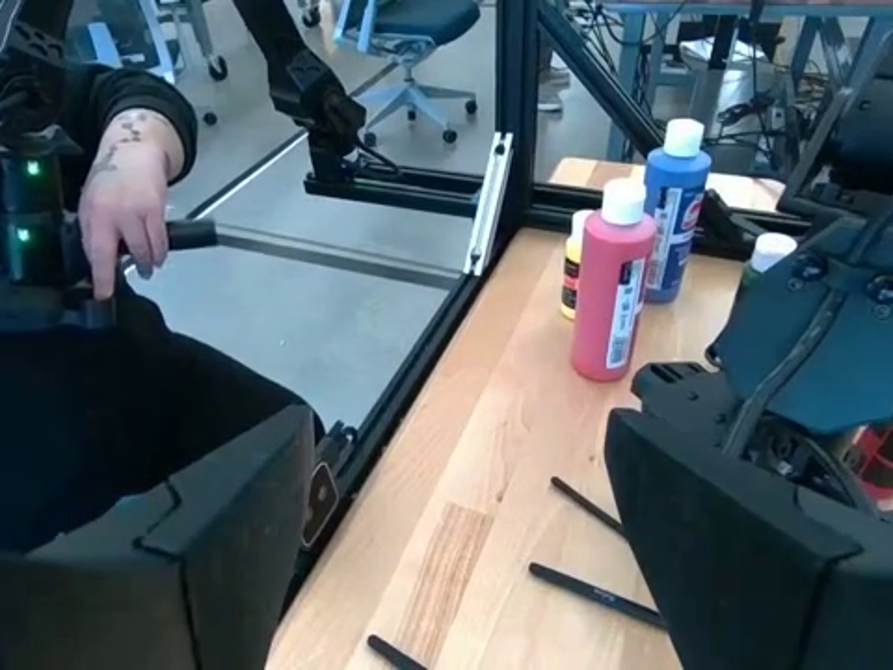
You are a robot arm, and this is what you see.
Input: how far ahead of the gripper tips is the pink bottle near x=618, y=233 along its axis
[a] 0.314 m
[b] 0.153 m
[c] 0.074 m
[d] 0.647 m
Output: [a]
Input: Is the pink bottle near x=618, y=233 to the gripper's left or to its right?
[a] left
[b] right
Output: [b]
